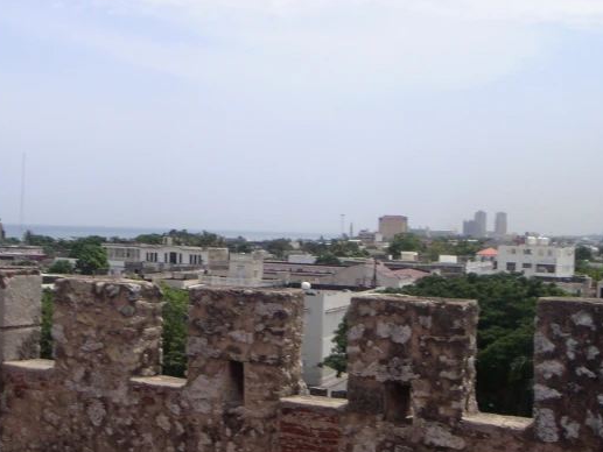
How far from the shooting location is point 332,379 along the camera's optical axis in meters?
37.6

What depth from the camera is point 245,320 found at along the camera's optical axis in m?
5.36

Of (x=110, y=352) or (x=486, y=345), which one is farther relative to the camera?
(x=486, y=345)

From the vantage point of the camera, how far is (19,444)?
21.0 ft

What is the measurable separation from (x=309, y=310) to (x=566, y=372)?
99.9 feet

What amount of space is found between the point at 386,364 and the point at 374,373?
0.31ft

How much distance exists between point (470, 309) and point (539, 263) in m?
66.4

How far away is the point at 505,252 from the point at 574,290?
29.3 metres

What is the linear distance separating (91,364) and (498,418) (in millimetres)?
3047

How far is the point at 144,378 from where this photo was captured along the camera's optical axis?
231 inches

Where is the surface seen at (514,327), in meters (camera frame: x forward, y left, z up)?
(27.21, -7.39, -3.54)

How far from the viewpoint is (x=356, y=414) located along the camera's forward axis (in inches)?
197

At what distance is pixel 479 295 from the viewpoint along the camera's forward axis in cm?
2994

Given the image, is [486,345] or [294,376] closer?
[294,376]

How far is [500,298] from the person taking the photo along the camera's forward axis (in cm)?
2850

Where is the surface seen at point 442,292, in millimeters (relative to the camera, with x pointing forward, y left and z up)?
(32858, -5902, -2816)

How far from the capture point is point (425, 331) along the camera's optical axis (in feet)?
15.8

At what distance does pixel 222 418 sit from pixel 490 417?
1.83 m

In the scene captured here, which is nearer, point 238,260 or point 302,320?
point 302,320

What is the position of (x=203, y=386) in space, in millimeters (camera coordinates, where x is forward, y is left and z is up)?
(5496, 693, -1135)

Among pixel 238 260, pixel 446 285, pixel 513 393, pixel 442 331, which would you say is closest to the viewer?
pixel 442 331

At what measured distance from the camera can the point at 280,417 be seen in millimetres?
5219

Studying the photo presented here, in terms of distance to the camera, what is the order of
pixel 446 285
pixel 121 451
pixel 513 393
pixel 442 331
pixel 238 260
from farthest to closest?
pixel 238 260 > pixel 446 285 > pixel 513 393 > pixel 121 451 > pixel 442 331
